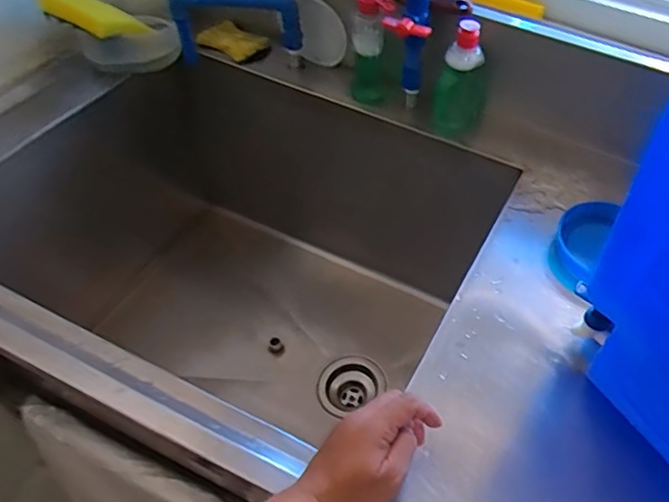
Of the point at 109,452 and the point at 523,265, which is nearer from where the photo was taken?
the point at 523,265

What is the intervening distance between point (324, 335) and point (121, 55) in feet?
1.853

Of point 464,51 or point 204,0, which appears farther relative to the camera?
point 204,0

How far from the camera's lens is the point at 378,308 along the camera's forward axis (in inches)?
42.95

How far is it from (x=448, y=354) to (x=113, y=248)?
682 mm

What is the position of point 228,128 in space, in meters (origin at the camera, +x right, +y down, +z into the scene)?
(-0.185, -0.223, 1.101)

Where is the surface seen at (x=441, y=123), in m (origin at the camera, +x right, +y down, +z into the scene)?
(0.152, -0.179, 0.805)

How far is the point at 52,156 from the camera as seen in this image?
86.7 centimetres

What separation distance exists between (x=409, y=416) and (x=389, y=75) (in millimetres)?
519

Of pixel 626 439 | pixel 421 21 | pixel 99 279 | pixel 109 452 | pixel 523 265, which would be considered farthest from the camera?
pixel 99 279

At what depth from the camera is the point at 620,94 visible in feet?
2.292

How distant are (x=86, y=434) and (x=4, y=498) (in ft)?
0.948

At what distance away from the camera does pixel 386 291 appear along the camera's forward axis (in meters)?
1.090

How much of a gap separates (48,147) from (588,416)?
2.503 ft

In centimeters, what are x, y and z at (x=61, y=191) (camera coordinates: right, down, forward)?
(-38.7, -8.8, 92.2)

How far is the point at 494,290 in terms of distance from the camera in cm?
65.4

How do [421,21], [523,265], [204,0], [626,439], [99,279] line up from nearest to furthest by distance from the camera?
[626,439] → [523,265] → [421,21] → [204,0] → [99,279]

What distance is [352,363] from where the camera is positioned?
1044mm

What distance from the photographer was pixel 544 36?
70.7cm

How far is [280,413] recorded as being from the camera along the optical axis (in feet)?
3.363

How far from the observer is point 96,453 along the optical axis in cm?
93.6

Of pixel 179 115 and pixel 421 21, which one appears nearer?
pixel 421 21

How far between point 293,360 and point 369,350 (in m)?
0.137
